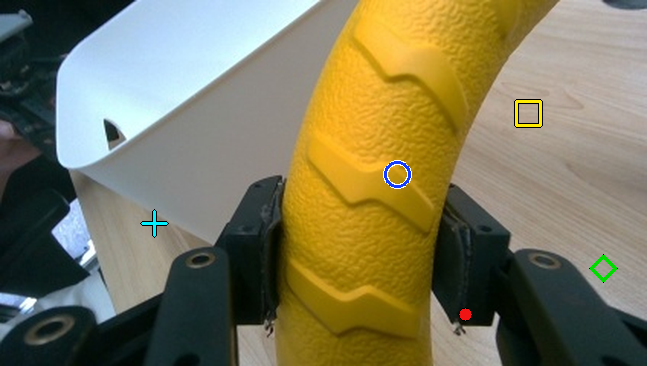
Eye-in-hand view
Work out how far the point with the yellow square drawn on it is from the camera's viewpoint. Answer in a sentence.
From where the picture was taken, the point with the yellow square drawn on it is about 255 millimetres away.
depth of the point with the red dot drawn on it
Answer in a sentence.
The depth of the point with the red dot drawn on it is 68 millimetres.
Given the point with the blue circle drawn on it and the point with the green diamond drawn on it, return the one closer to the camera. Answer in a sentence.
When the point with the blue circle drawn on it and the point with the green diamond drawn on it are compared by distance to the camera, the closer is the point with the blue circle drawn on it.
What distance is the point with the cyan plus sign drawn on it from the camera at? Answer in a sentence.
The point with the cyan plus sign drawn on it lies at roughly 352 millimetres from the camera.
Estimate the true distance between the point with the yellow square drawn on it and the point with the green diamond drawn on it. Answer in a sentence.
The point with the green diamond drawn on it lies at a distance from the point with the yellow square drawn on it of about 123 millimetres.
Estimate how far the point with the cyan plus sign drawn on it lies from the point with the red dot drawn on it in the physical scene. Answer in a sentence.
The point with the red dot drawn on it and the point with the cyan plus sign drawn on it are 352 millimetres apart.
